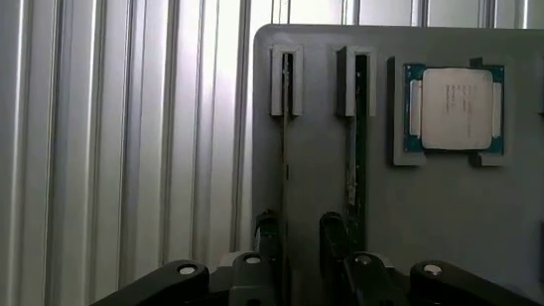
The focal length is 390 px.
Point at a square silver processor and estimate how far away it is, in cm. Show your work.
Position in the image: (457, 110)
Edge pixels: (457, 69), (457, 149)
Size in pixels = 149 - 69 = 80 px
Physical size ≈ 4.1 cm
Distance = focal length × physical size / size in pixels = 390 × 4.1 / 80 = 20.0 cm
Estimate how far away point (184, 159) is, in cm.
21.6
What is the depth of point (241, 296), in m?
0.09
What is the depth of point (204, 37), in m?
0.22
